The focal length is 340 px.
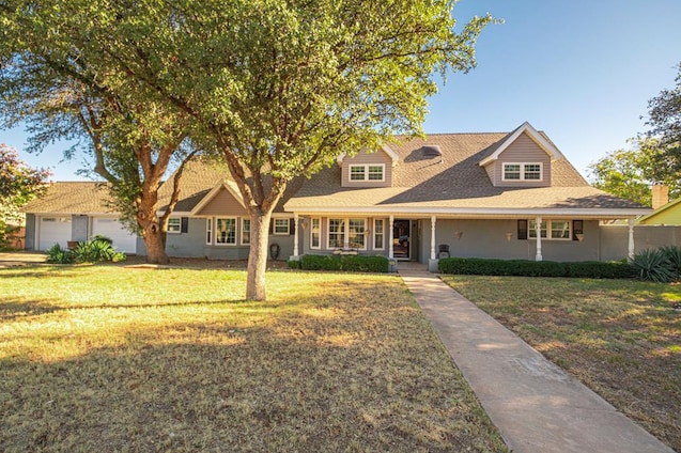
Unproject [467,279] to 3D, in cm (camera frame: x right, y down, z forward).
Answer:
(458, 191, 1227)

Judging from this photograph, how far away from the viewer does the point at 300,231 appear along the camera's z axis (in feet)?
58.0

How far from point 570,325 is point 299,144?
6.58 meters

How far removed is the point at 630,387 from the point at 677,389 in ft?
1.74

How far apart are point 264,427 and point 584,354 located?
4.67m

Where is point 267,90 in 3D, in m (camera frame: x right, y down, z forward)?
(-1.47, -2.75, 6.86)

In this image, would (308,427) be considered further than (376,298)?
No

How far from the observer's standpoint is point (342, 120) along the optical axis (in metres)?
7.58

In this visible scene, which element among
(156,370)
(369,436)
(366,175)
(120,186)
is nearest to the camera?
(369,436)

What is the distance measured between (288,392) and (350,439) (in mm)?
1009

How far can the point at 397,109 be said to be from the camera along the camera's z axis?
806 cm

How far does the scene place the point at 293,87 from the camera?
6.74 meters

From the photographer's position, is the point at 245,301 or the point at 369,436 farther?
the point at 245,301

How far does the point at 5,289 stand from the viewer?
919 centimetres

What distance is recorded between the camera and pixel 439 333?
5.80 m

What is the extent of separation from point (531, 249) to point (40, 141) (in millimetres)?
21623

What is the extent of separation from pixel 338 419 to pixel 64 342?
4.47 metres

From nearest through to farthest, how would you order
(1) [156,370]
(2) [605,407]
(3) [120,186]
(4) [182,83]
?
(2) [605,407] → (1) [156,370] → (4) [182,83] → (3) [120,186]

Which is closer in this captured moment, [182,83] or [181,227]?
[182,83]

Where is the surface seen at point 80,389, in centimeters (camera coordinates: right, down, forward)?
(-274, 172, 357)

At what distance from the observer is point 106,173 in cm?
1456

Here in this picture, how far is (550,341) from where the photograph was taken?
18.1 feet

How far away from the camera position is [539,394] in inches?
145
